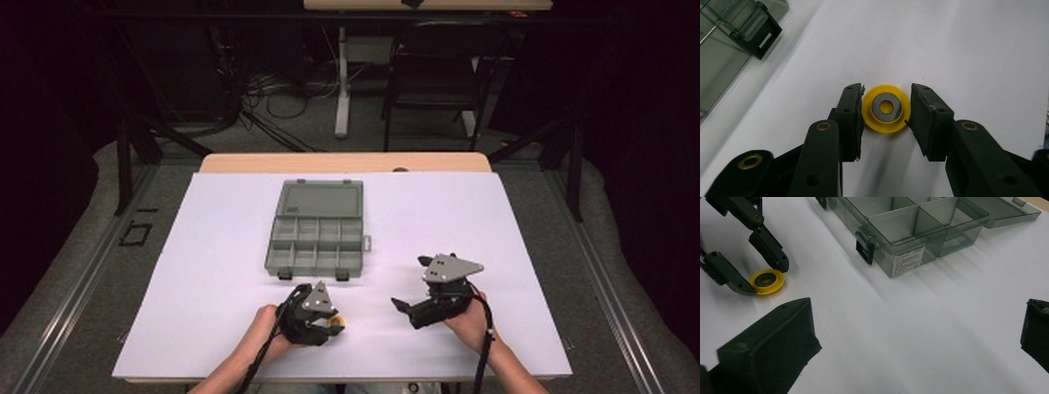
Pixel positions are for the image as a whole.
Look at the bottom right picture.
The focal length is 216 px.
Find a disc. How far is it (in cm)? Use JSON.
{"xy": [768, 290], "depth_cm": 18.1}
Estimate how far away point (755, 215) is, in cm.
17.6
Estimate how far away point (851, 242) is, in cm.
24.3
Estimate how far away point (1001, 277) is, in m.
0.233
